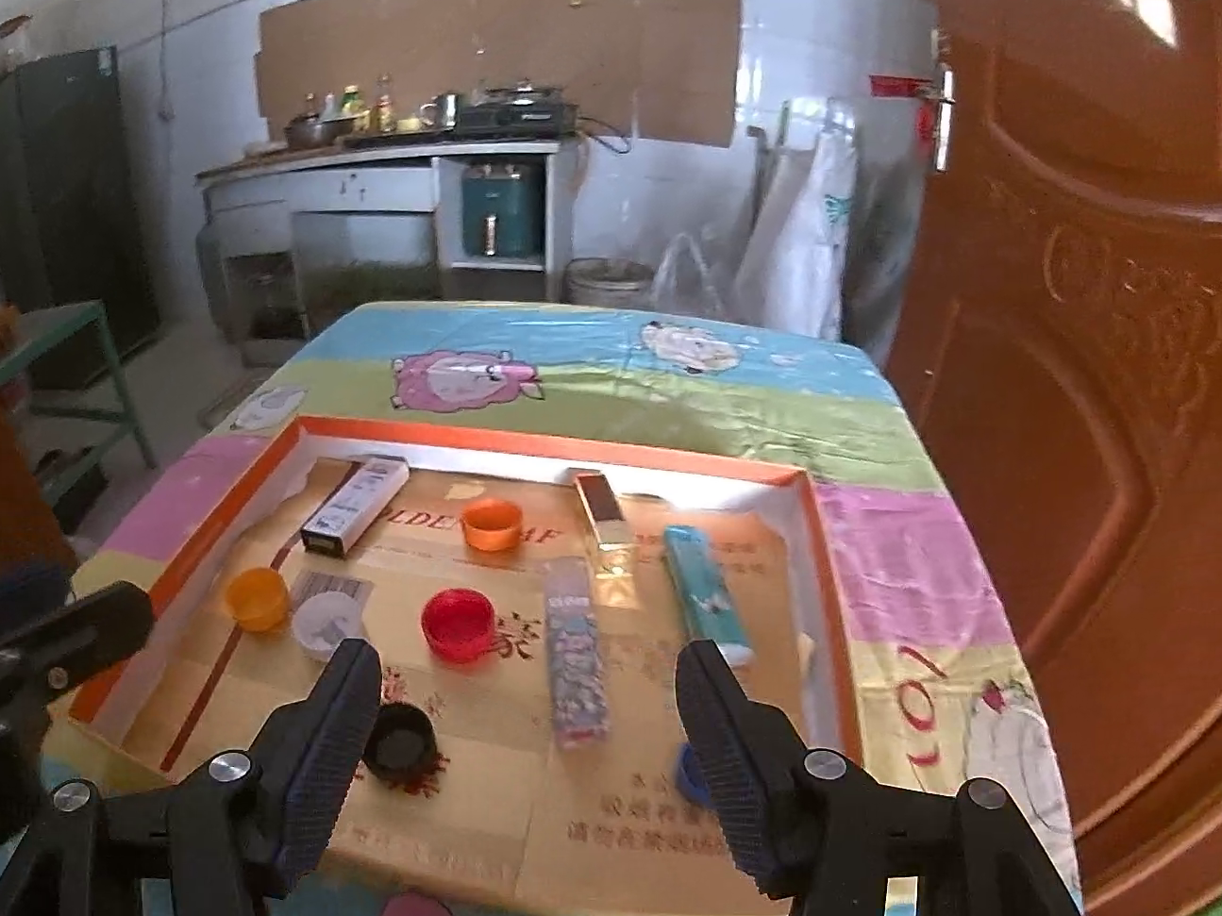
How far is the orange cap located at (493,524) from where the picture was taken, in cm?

29.7 cm

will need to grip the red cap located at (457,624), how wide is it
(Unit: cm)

3.2 cm

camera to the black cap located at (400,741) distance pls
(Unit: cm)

19.6 cm

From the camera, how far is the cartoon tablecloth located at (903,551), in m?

0.287 m

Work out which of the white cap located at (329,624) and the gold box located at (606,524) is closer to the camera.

the white cap

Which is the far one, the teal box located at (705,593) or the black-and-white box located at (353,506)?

the black-and-white box

